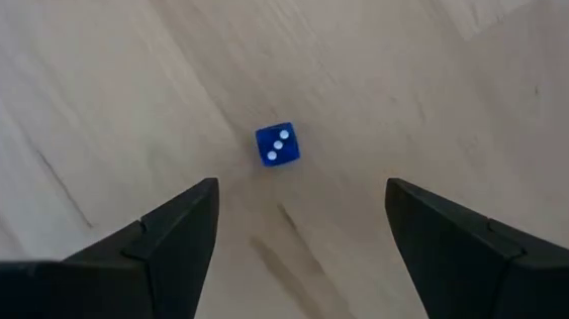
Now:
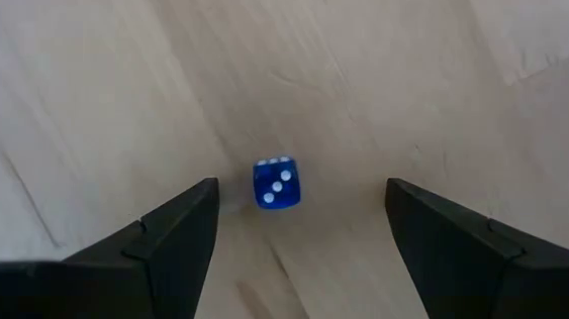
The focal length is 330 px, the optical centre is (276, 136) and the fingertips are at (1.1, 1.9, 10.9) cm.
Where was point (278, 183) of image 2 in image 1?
[278, 142]
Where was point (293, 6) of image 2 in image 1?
out of view
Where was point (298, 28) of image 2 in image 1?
[280, 10]
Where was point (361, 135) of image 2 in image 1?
[345, 96]
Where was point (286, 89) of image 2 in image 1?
[276, 64]
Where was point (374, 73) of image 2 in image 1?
[349, 40]
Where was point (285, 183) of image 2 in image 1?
[285, 141]
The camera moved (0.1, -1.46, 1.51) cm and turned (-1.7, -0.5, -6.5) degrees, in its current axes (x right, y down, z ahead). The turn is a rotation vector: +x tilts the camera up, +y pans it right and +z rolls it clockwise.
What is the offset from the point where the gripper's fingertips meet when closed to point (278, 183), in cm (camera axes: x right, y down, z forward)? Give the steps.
Same point in image 1: (278, 142)
Lens distortion: small
Corrected for the turn = (278, 142) rotated by (1.7, 0.5, 6.5) degrees = (281, 133)
Parallax in y = 133 − 183 = -50 px
Pixels from centre = 133 − 136 = -3 px
Depth = (focal length × move down − pixels from centre × move ahead) ÷ parallax = (330 × (-1.46) − (-3) × 1.51) ÷ (-50) = (-481.8 − (-4.53)) ÷ (-50) = -477.27 ÷ (-50) = 9.5 cm
Right of the camera = (x − centre x) × depth ÷ focal length = (278 − 276) × 9.5 ÷ 330 = 0.1 cm
Down from the camera = (y − centre y) × depth ÷ focal length = (183 − 136) × 9.5 ÷ 330 = 1.4 cm
Offset = (right, down, depth) − fingertips = (0.1, 1.4, 9.5) − (1.1, 1.9, 10.9) = (-1.0, -0.5, -1.4) cm
Would the fingertips close on that exact spot? yes
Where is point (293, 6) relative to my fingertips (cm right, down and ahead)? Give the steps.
Same point in image 1: out of view, so can't triangulate
Depth ≈ 10.2 cm
Right of the camera = (x − centre x) × depth ÷ focal length = (293 − 276) × 10.2 ÷ 330 = 0.5 cm
Down from the camera = (y − centre y) × depth ÷ focal length = (6 − 136) × 10.2 ÷ 330 = -4.0 cm
Offset = (right, down, depth) − fingertips = (0.5, -4.0, 10.2) − (1.1, 1.9, 10.9) = (-0.6, -5.9, -0.7) cm
Would the fingertips close on that exact spot? no
